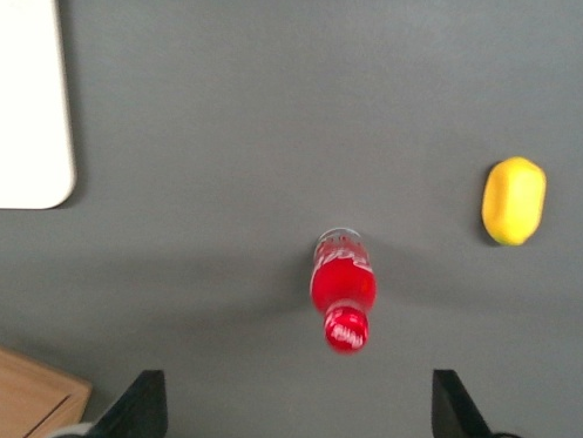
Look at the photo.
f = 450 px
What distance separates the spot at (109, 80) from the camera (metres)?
The depth is 0.436 m.

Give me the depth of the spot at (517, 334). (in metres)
Depth: 0.463 m.

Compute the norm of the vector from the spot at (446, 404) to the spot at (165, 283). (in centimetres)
My estimate is 39.8 cm.

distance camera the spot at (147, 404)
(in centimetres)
12.7 cm or so.

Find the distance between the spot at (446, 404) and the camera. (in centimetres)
It's 11.3 cm away.

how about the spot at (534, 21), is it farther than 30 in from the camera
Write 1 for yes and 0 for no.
0

